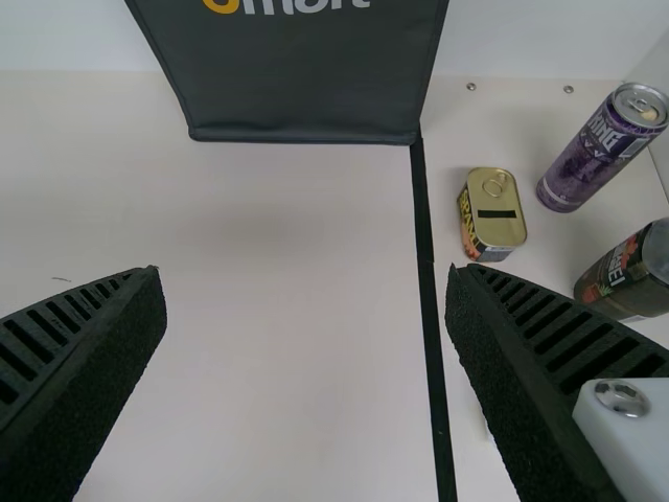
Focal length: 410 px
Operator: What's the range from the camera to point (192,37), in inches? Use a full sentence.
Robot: The picture puts point (192,37) at a depth of 15.8 in.
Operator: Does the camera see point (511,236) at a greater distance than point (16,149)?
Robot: no
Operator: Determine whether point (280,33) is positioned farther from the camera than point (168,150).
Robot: no
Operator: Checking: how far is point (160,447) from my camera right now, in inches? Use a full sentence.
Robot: The distance between the lens and point (160,447) is 15.3 in.
